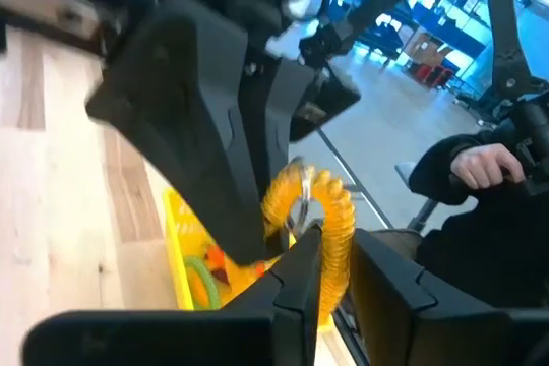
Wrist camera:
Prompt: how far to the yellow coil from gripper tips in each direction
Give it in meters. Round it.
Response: left by 0.00 m, then up by 0.02 m, then back by 0.00 m

